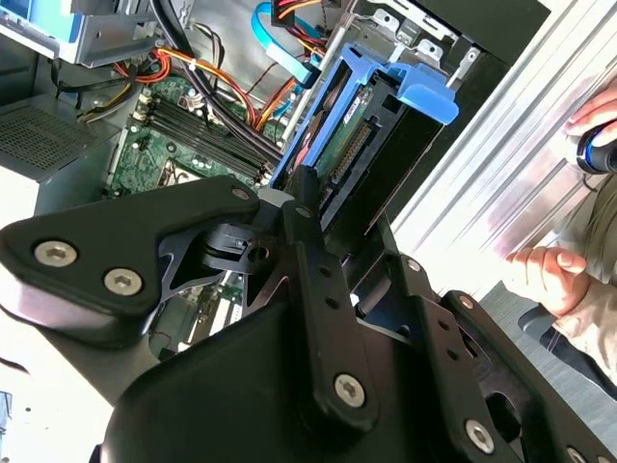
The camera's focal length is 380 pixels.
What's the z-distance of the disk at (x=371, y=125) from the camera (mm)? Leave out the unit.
127
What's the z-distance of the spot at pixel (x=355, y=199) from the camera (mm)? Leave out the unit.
133
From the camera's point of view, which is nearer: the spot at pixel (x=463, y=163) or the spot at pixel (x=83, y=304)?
spot at pixel (x=83, y=304)
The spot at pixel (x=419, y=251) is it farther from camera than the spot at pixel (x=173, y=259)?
Yes.
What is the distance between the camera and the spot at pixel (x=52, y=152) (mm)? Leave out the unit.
341
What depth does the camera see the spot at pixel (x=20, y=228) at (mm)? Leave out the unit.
66
